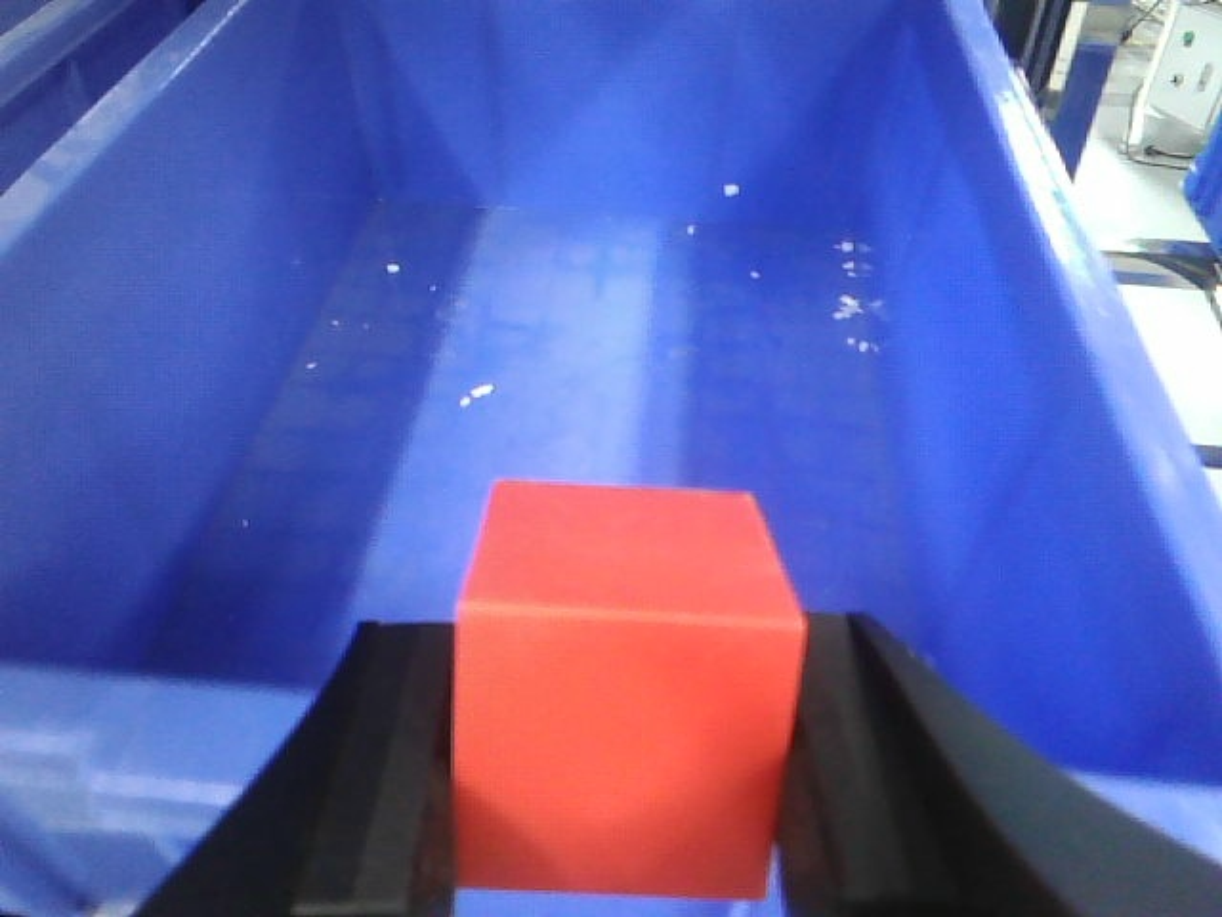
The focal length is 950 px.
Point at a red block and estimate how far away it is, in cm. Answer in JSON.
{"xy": [634, 621], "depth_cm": 9.2}
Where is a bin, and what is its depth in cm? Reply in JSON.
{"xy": [367, 258], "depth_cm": 57.4}
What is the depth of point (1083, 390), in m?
0.269
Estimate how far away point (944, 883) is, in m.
0.073
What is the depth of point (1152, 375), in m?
0.259
